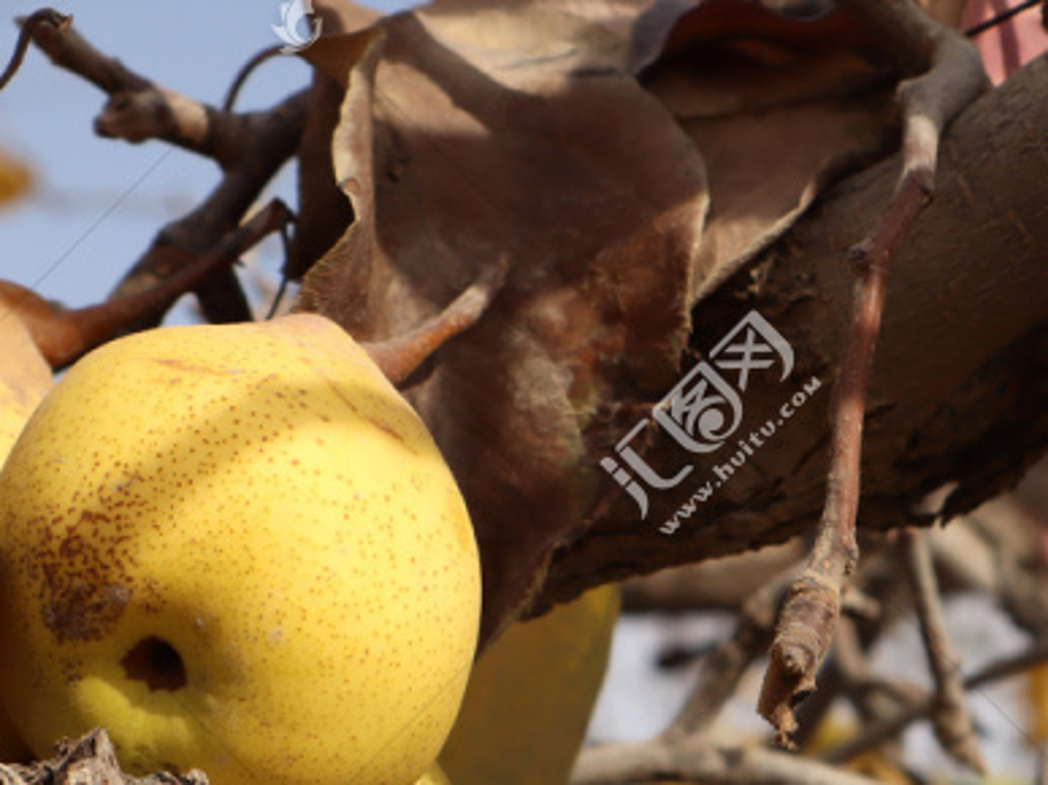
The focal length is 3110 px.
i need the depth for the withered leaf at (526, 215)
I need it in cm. Maybe 42.9 cm.
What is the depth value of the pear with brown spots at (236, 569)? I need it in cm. I'd estimate 37.8 cm.
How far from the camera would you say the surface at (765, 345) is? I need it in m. It's roughly 0.427 m from the lens.
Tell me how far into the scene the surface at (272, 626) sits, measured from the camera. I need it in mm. Looks like 377 mm.
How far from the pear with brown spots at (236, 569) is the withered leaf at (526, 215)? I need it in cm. They're about 7.6 cm apart.
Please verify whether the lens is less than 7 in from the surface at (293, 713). No.
